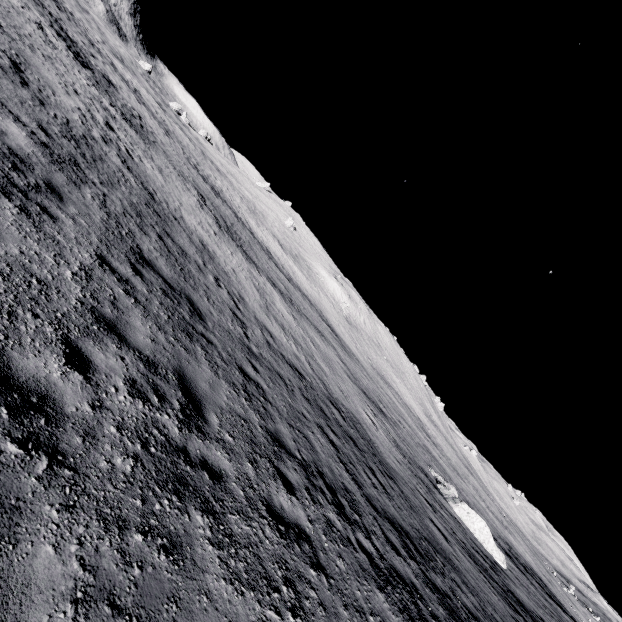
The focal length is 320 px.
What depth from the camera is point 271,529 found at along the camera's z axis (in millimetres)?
4589

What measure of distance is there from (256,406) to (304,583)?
148 inches

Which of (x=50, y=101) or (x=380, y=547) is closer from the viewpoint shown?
(x=380, y=547)

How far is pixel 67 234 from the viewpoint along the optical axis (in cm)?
618

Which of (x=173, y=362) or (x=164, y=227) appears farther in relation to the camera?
(x=164, y=227)

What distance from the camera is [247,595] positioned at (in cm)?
338

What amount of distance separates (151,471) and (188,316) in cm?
510

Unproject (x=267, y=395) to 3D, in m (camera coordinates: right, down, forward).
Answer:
(-1.20, 2.30, 8.72)

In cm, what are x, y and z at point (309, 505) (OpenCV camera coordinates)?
(-4, 369, 606)

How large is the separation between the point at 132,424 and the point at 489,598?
49.1ft

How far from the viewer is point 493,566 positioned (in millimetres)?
18120

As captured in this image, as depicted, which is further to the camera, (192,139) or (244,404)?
(192,139)

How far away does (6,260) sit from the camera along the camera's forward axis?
4291 millimetres

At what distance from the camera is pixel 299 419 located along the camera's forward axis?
9418mm

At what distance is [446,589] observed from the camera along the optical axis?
8.73 metres

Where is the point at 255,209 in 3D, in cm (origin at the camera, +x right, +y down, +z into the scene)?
(-1154, -2099, 6613)

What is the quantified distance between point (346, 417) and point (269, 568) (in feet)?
38.8

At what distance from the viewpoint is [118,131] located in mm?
17541

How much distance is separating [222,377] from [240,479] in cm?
267

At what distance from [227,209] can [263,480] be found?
36.2m

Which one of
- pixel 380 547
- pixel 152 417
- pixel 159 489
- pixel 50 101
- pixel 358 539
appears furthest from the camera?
pixel 50 101

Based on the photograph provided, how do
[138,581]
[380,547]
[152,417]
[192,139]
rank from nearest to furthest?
[138,581] < [152,417] < [380,547] < [192,139]

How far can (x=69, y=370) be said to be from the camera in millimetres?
3788
